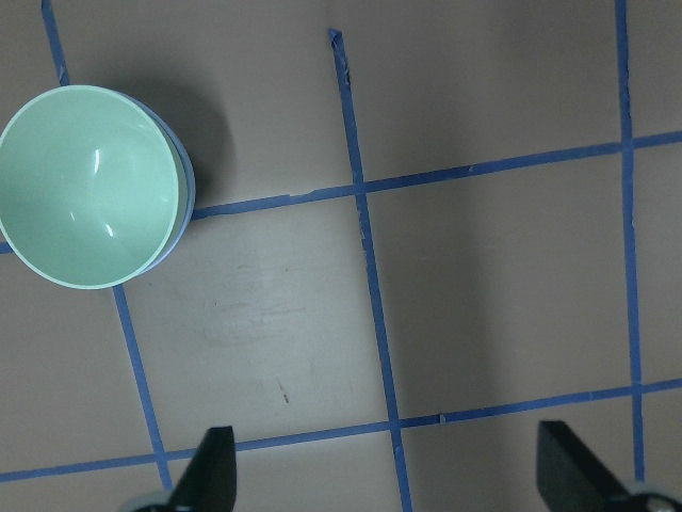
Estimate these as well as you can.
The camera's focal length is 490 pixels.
depth reading for the spot at pixel x=502, y=214 = 45.4cm
the spot at pixel x=60, y=164 camera depth = 42.1cm
real distance the spot at pixel x=420, y=161 to the spot at pixel x=502, y=214 = 9.1cm
